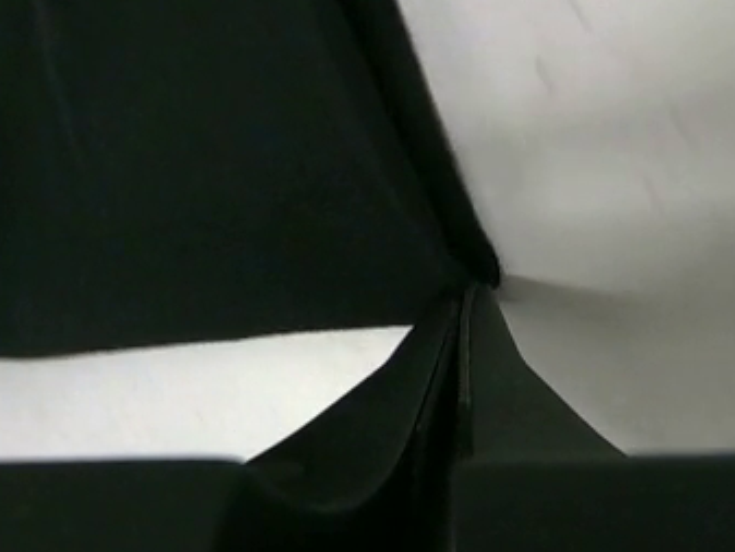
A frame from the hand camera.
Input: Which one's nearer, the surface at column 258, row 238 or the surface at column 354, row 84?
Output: The surface at column 354, row 84
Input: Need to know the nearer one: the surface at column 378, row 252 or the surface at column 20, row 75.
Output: The surface at column 378, row 252
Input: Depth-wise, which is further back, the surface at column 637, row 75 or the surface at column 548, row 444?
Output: The surface at column 637, row 75
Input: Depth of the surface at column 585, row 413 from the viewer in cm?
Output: 14.6 cm
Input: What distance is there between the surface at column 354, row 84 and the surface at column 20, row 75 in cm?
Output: 13.3 cm
